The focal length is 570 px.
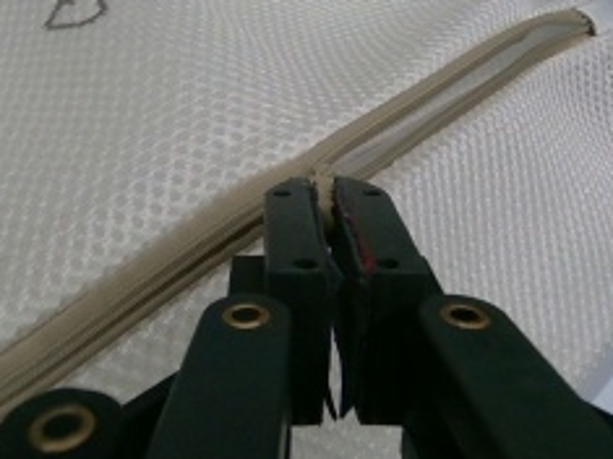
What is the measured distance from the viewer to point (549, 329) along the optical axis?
0.570ft

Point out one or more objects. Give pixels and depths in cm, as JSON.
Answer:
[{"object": "zipper", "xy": [444, 79], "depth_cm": 20.0}]

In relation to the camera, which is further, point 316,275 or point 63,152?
point 63,152

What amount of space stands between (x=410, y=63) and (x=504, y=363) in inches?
6.21

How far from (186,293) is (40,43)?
11.8cm

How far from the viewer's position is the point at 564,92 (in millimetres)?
216

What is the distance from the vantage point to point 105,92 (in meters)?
0.18

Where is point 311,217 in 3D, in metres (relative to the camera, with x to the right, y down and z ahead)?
(0.001, -0.002, 0.098)

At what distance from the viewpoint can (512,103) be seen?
203 mm

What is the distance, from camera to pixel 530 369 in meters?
0.06

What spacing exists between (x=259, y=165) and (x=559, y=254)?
101mm

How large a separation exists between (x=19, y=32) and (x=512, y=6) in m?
0.19

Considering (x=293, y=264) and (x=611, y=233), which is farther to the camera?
(x=611, y=233)

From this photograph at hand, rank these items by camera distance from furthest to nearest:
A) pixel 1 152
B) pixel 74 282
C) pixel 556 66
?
pixel 556 66 > pixel 1 152 > pixel 74 282

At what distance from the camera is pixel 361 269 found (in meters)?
0.08

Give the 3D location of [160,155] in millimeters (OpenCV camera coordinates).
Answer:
(-43, -22, 161)

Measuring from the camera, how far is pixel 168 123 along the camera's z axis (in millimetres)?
169

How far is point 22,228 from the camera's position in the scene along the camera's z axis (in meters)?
0.14
